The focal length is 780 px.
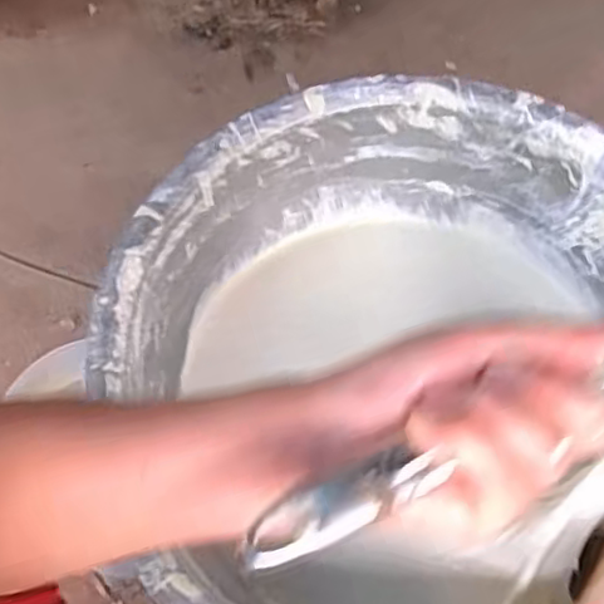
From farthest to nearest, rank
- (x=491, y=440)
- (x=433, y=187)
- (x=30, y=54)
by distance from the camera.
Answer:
(x=30, y=54) → (x=433, y=187) → (x=491, y=440)

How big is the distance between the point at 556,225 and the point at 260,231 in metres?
0.306

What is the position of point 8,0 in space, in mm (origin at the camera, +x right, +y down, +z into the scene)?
(-786, -806, 1972)

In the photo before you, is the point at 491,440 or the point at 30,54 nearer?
the point at 491,440

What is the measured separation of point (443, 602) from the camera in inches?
27.08

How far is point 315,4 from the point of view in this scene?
1849 millimetres

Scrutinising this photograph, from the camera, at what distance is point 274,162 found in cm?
78.4

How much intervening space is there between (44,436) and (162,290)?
1.408ft

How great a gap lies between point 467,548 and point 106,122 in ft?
4.560

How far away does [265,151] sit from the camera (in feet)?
2.505

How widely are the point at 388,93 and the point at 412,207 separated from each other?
0.156 metres

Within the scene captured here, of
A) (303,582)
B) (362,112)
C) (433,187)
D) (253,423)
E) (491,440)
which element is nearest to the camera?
(491,440)

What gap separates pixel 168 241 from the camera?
2.390 feet

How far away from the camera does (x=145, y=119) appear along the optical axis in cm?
178.0

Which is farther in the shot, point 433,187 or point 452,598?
point 433,187

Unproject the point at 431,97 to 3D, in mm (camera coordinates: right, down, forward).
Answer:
(125, -200, 753)

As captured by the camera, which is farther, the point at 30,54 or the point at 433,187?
the point at 30,54

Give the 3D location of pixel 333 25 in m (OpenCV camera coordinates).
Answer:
(0.079, -0.708, 1.949)

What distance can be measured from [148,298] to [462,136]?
0.350 meters

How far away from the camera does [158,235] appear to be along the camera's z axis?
711mm

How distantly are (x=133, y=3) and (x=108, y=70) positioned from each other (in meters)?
0.216

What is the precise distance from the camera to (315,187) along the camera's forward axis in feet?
2.756

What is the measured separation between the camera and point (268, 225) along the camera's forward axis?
2.773ft
